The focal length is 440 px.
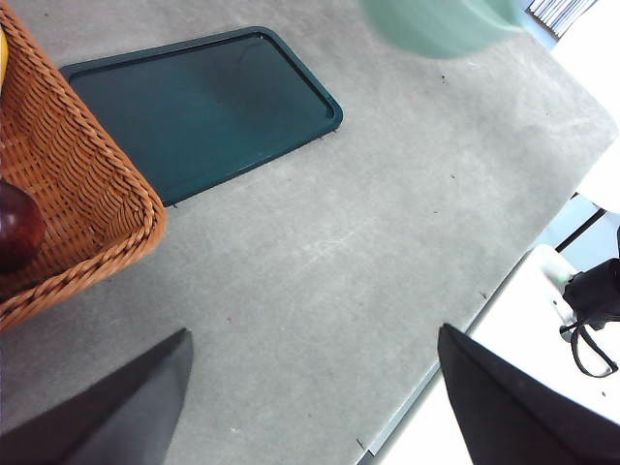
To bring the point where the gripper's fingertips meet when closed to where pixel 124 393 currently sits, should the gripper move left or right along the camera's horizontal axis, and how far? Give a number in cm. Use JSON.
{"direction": "left", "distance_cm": 3.9}

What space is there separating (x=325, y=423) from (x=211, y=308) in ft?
0.42

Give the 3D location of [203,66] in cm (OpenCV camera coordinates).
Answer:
(-12.1, -17.8, 47.0)

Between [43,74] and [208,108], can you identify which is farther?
[208,108]

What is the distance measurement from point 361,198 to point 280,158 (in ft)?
0.32

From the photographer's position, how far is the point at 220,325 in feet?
1.14

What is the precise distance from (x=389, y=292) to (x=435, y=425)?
0.402 ft

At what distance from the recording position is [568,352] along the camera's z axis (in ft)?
1.60

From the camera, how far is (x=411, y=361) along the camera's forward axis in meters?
0.40

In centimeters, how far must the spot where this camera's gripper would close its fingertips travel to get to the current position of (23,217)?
23.5

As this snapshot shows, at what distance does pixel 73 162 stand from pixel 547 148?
25.66 inches

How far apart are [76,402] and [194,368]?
0.25m

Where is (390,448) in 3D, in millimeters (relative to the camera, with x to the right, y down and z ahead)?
(59, 173, 354)

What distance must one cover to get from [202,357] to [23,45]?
267 mm

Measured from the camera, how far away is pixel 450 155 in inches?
22.72

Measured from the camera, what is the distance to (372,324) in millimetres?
403

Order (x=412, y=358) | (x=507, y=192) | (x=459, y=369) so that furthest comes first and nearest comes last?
(x=507, y=192), (x=412, y=358), (x=459, y=369)

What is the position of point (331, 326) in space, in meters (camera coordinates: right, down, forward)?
(0.013, 0.082, 0.385)

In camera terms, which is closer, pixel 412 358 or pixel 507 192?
pixel 412 358

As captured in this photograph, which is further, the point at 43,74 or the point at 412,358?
the point at 412,358

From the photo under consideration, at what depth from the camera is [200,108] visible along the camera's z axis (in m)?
0.44

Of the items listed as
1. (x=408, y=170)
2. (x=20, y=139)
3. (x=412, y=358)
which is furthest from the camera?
(x=408, y=170)

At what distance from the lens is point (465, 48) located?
0.74m

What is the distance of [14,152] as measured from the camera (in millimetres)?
336

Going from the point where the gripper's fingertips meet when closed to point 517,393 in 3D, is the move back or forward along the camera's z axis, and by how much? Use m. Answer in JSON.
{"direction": "back", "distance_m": 0.039}

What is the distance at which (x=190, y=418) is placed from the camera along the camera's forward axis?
0.31 meters

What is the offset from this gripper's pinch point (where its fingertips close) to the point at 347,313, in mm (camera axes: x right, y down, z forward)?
(26, 43, 275)
